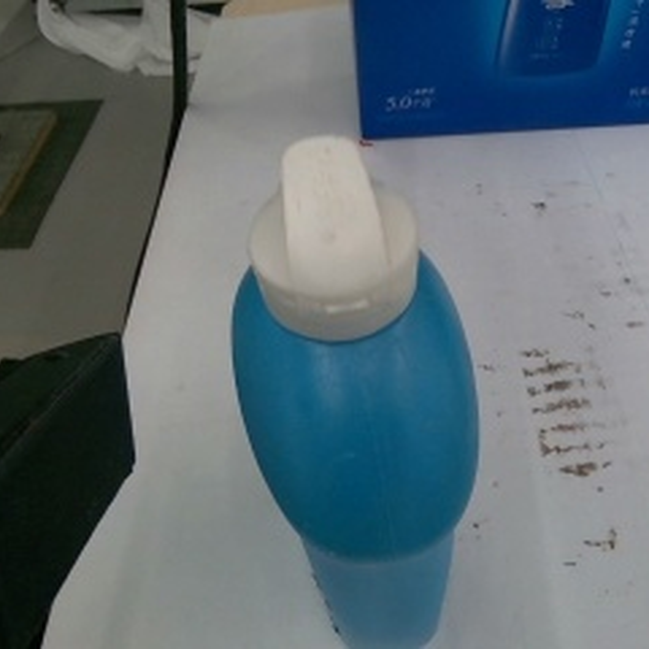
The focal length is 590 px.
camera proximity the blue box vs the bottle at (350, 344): The bottle
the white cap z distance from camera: 10 cm
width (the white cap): 3 cm
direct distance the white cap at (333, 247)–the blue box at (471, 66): 34 cm
